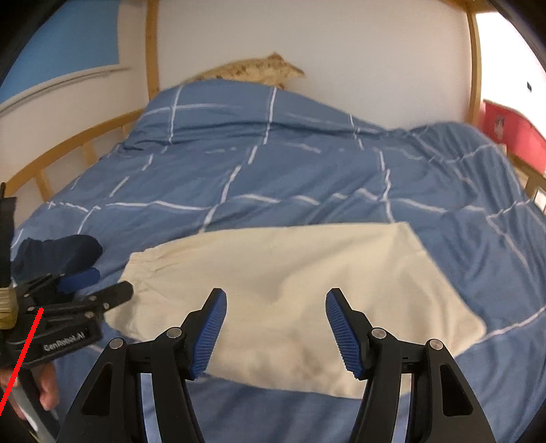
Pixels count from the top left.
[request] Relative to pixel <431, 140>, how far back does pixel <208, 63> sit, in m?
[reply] 0.164 m.
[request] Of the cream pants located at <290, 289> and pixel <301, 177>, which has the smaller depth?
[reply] The cream pants located at <290, 289>.
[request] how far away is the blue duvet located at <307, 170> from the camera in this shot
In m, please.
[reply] 0.387 m.
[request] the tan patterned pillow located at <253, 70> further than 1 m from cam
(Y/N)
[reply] N.
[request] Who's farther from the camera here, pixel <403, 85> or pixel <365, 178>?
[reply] Pixel <403, 85>.
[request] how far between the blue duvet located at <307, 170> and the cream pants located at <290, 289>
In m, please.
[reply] 0.250 m.
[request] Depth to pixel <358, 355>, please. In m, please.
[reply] 0.066 m.
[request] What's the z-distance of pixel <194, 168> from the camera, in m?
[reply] 0.446 m.
